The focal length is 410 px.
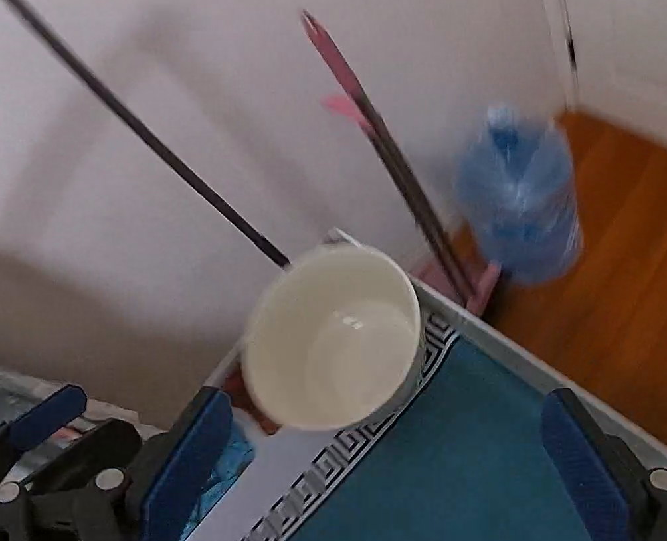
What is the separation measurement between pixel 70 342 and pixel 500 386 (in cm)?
76.4

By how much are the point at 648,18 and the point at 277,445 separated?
1.13m

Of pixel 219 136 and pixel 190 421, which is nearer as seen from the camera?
pixel 190 421

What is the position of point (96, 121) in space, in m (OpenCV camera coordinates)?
(-0.375, -0.230, 0.531)

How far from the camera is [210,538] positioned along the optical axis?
0.817 feet

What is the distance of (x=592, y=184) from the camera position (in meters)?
0.99

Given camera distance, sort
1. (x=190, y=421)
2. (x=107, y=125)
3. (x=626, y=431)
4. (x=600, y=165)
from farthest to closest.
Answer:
(x=600, y=165) → (x=107, y=125) → (x=626, y=431) → (x=190, y=421)

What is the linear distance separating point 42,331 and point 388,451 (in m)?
0.70

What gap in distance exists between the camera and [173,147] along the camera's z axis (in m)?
0.62

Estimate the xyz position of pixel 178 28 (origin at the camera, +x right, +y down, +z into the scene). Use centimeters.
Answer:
(-25.2, -37.3, 52.5)

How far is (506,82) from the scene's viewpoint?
3.087 ft

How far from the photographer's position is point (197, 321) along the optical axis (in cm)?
81.7

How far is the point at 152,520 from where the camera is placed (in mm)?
65

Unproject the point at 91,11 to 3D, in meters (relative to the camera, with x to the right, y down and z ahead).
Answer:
(-0.374, -0.381, 0.439)

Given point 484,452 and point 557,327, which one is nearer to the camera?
point 484,452

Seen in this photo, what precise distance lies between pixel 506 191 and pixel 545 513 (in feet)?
2.16

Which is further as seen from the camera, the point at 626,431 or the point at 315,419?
the point at 315,419

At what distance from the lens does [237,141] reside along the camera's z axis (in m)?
0.68

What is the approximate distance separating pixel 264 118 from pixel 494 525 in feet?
2.25

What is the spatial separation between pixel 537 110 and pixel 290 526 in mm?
1261

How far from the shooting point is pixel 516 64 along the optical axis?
923 millimetres

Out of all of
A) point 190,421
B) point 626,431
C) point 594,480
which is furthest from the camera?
point 626,431

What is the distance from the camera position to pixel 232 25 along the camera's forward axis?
56.3cm
